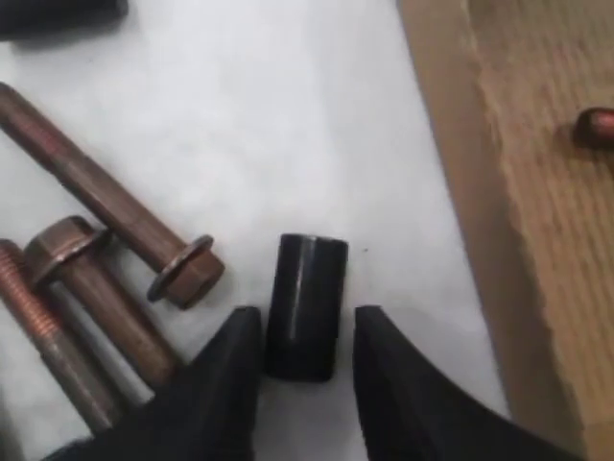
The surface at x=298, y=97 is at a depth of 13 centimeters.
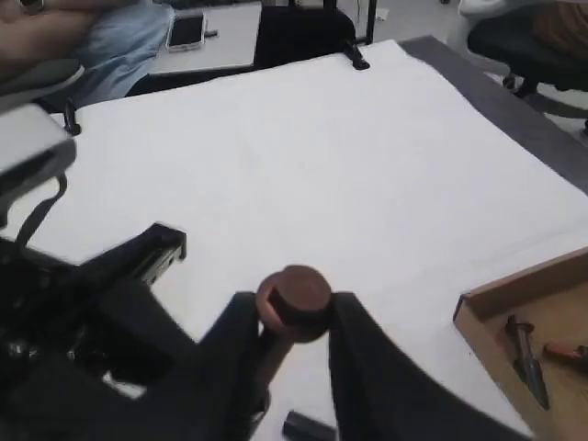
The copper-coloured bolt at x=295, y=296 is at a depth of 11 centimeters.
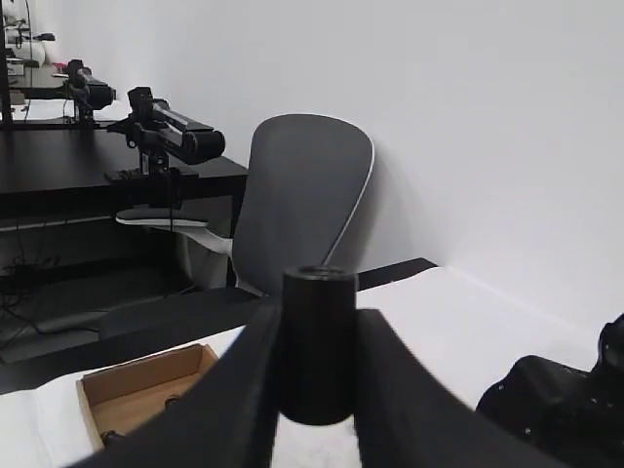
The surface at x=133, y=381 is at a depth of 58 centimeters.
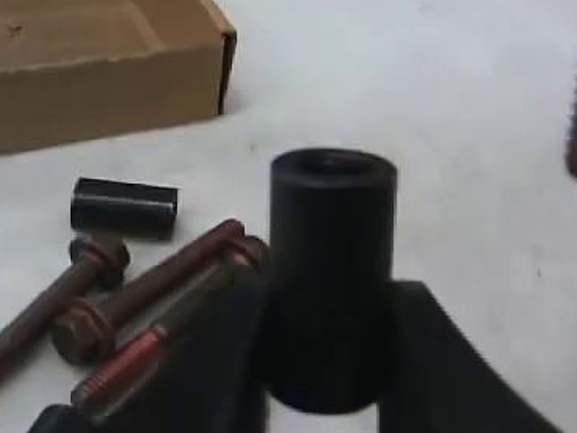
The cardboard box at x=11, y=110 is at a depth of 28 centimeters.
